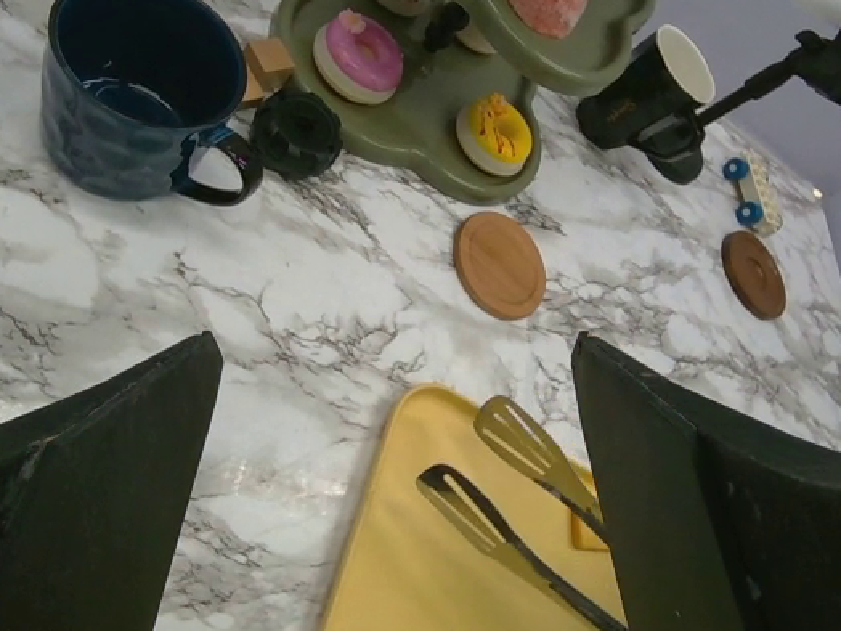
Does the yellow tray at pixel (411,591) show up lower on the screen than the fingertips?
Yes
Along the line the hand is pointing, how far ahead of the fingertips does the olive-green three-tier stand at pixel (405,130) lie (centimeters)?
31.3 cm
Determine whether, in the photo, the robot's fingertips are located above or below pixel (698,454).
Above
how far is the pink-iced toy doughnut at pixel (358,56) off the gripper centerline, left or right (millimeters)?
38 mm left
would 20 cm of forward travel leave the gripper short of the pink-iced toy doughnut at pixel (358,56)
Yes
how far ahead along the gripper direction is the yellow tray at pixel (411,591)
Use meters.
0.009 m
